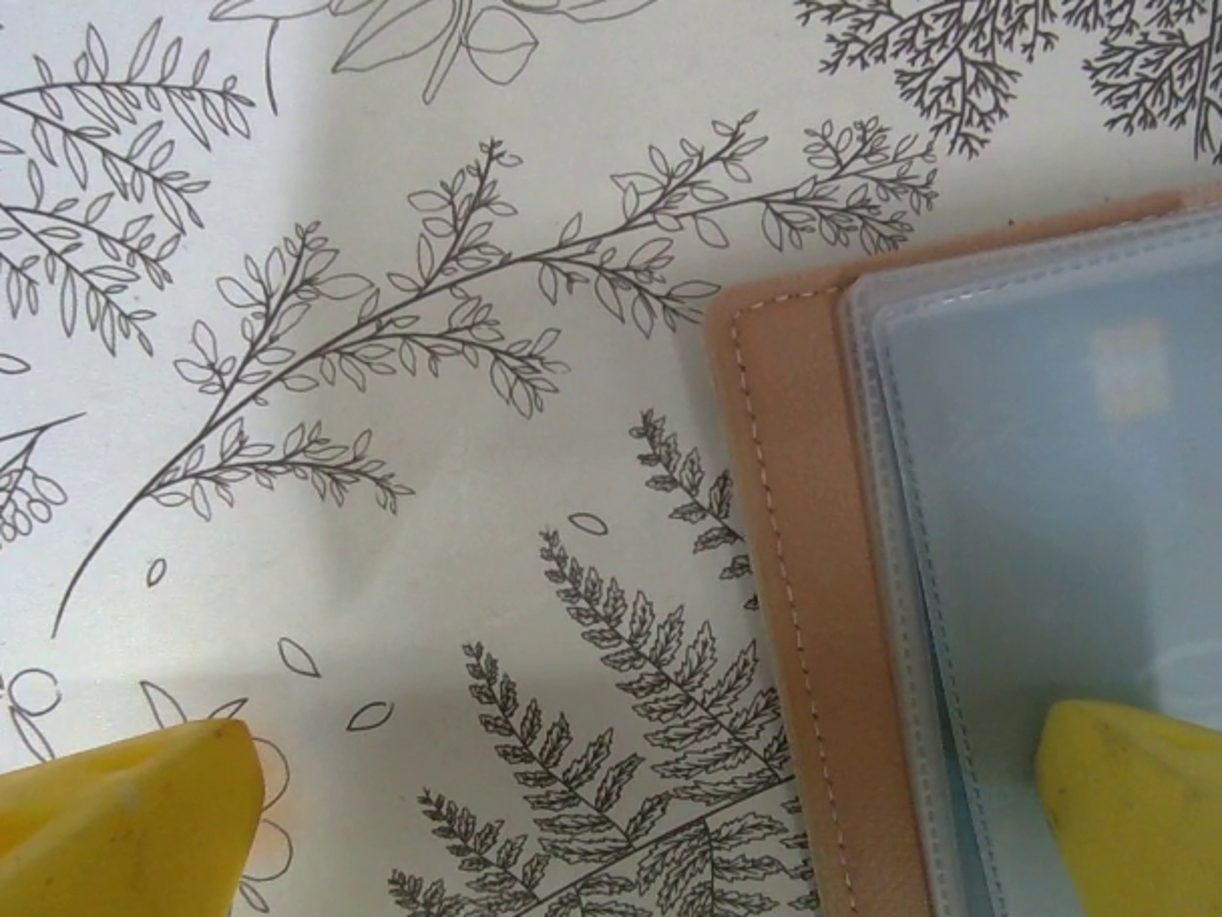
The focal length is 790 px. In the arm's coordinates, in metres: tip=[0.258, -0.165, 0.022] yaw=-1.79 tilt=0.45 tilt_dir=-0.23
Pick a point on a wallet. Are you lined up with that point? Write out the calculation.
Wallet: at (997, 433)
Spot straight below the gripper: (646, 724)
Offset right in the picture ≈ 0.041 m
Offset up in the picture ≈ 0.037 m
Picture right, in the arm's axes = (cos(yaw), sin(yaw)) = (cos(-1.79), sin(-1.79)) = (-0.217, -0.976)
Picture up, in the arm's axes = (-sin(yaw), cos(yaw)) = (0.976, -0.217)
Move = offset right × picture right + offset up × picture up = 0.041 × (-0.217, -0.976) + 0.037 × (0.976, -0.217) = (0.027, -0.048) m
Goal = tip + move = (0.258, -0.165) + (0.027, -0.048) = (0.285, -0.213) m
Distance to move = √(0.027² + (-0.048)²) = 0.055 m
Lined up (within 0.02 m)? 0.055 ≥ 0.02, so no
